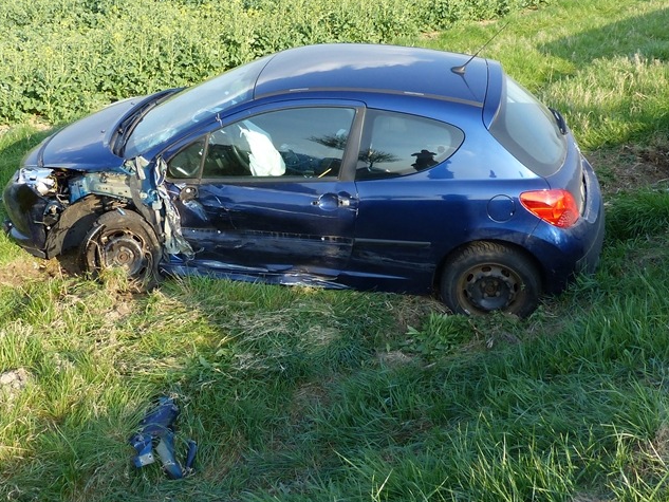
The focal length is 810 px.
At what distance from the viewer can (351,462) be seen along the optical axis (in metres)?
3.42

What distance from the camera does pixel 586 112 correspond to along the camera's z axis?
8207mm

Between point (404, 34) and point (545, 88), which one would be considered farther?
point (404, 34)

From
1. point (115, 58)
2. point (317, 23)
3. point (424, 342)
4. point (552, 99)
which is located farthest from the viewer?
point (317, 23)

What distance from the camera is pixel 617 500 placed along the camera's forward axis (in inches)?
110

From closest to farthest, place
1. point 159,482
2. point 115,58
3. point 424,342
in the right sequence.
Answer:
point 159,482
point 424,342
point 115,58

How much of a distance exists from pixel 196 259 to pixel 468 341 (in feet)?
5.90

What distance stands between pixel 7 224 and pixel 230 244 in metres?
1.81

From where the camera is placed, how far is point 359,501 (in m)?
3.12

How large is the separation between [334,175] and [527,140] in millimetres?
1203

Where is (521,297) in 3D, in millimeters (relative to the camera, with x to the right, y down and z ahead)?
(1121, 272, 5011)

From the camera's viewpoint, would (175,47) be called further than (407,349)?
Yes

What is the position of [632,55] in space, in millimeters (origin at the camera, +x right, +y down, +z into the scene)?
(3698, -2438, 10142)

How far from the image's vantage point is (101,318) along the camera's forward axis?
4906 millimetres

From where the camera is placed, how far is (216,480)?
379cm

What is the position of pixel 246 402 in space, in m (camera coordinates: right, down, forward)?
(-0.45, 0.77, 4.21)

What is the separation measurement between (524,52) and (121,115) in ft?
21.6

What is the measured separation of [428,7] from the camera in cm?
1412

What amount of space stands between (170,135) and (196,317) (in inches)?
46.6

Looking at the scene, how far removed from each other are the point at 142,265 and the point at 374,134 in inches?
69.8

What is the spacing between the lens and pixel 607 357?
13.1ft

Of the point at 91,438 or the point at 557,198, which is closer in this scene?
the point at 91,438

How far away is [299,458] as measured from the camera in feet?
12.5
